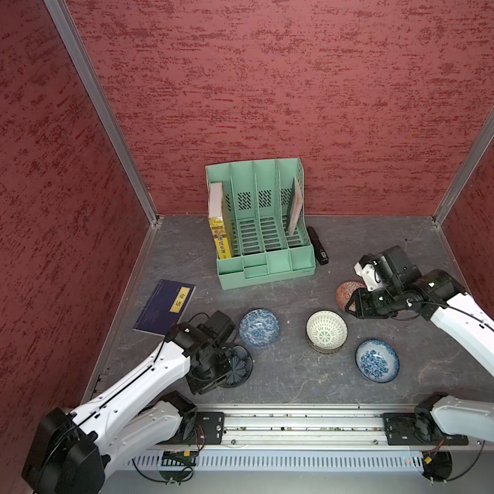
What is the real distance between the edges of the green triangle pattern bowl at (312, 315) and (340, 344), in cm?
11.4
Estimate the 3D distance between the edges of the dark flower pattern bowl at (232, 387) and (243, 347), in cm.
10.9
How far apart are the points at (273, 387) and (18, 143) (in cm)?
82.9
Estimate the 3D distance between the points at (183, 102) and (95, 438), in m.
0.854
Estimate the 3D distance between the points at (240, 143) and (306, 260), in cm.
46.1
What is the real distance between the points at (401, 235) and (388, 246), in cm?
8.2
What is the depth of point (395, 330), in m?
0.928
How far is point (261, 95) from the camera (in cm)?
88.2
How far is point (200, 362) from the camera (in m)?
0.587
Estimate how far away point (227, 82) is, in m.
0.855
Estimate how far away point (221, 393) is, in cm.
81.2
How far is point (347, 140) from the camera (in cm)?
100.0
